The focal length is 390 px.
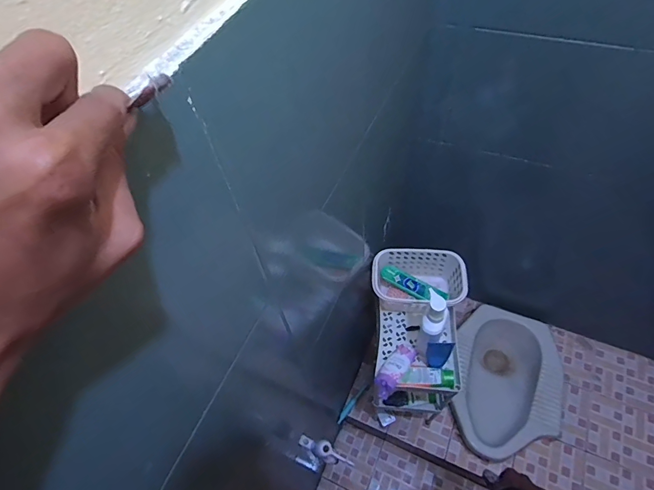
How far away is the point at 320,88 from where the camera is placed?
39.93 inches

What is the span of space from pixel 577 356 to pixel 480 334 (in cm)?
34.1

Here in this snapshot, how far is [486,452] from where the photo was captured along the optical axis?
50.45 inches

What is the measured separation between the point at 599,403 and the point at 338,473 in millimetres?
968

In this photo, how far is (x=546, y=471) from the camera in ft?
4.17

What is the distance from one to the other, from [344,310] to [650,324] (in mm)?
1101

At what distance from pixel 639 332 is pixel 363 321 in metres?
1.02

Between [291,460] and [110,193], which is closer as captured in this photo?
[110,193]

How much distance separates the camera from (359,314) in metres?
1.42

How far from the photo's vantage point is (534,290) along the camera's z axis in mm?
1617

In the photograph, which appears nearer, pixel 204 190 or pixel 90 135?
pixel 90 135

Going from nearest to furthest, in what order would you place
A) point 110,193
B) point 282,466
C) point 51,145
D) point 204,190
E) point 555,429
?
point 51,145, point 110,193, point 204,190, point 555,429, point 282,466

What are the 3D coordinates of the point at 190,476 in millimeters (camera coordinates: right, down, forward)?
(-446, 752, 1266)

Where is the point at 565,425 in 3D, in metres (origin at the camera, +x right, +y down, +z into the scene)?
(0.820, 0.620, 1.338)

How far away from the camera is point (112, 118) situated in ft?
0.49

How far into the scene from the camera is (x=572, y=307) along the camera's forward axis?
5.125ft

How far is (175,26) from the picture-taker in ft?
0.78

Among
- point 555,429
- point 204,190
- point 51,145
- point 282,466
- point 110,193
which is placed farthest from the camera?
point 282,466

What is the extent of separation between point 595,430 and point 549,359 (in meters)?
0.25

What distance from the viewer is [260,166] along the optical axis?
1076 millimetres

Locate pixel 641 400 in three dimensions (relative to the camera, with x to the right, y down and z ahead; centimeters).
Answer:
(110.2, 54.6, 136.3)

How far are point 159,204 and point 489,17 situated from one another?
3.174ft

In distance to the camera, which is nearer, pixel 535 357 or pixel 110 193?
pixel 110 193
